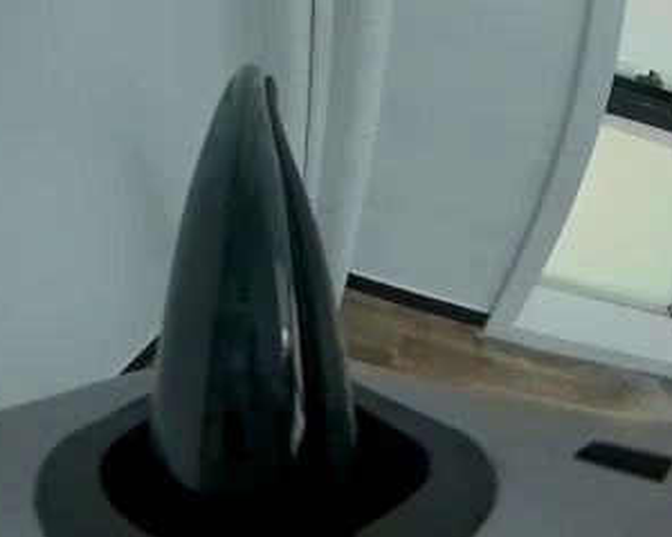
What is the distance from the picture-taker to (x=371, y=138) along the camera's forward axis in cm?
90.2

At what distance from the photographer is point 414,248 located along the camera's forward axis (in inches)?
52.04

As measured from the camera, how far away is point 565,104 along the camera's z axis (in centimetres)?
90.5

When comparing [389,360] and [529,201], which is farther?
[389,360]

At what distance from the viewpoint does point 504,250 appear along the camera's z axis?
1255 millimetres

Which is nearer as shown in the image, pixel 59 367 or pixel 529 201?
pixel 59 367

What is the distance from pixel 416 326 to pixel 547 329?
0.549 metres

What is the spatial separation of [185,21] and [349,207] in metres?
0.737

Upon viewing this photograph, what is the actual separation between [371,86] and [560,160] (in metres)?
0.682

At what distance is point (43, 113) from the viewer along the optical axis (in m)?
0.460

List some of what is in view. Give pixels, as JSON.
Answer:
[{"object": "backrest", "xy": [248, 272]}]

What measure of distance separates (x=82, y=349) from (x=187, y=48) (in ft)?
2.995

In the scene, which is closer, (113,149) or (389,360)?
(113,149)

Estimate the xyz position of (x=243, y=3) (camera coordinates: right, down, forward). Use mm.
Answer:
(-262, -845, 846)

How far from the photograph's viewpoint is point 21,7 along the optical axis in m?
0.322

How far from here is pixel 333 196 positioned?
102.0 centimetres

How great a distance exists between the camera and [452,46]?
2.852ft

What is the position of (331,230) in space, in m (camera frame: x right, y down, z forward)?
(-0.012, -0.121, 1.092)
